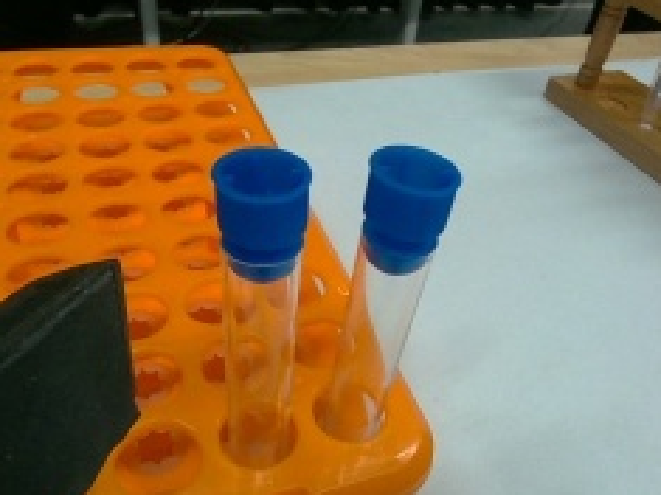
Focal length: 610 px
Prompt: What's the actual width across the blue cap at (257,175)?
Response: 1.4 cm

Prompt: For the orange rack at (68,142) and the blue-capped test tube at (414,178), which is farther from the camera?
[A] the blue-capped test tube
[B] the orange rack
Response: [B] the orange rack

Prompt: What is the true length of the blue cap at (257,175), not its size in pixels?
Response: 2.2 cm

Prompt: The blue cap at (257,175) from the orange rack at (68,142), distance?
[A] 8.8 cm
[B] 15.2 cm
[C] 5.1 cm
Response: [B] 15.2 cm

